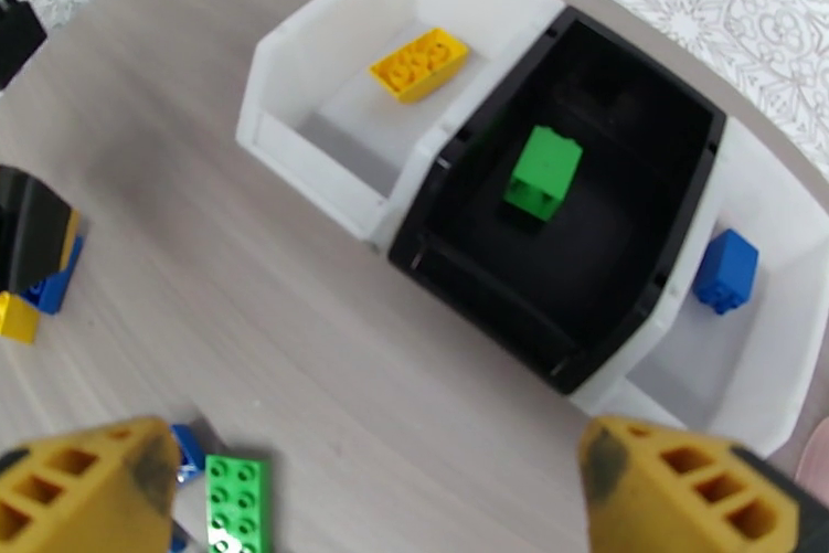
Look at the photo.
- Someone who gets it right says the green brick @ x=543, y=171 is on which side of the gripper in the camera view, right or left?
- Right
- If the image were mistakenly rotated a full 360 degrees, which side of centre would the blue brick @ x=725, y=270 land on, right or left?
- Right
- If someone at the camera is told to take the leftmost of the two, which do they pick, the green brick @ x=543, y=171 or the blue brick @ x=725, y=270?
- The green brick
